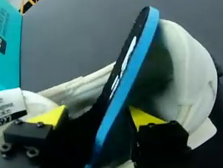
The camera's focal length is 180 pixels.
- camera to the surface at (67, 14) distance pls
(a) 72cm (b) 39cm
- b
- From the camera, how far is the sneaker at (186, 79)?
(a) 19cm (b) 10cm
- b
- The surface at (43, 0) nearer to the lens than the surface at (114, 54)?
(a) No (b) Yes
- a
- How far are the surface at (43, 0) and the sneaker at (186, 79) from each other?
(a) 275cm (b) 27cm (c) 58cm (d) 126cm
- c
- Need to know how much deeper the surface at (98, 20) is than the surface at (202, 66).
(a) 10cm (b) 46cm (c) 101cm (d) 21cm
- d
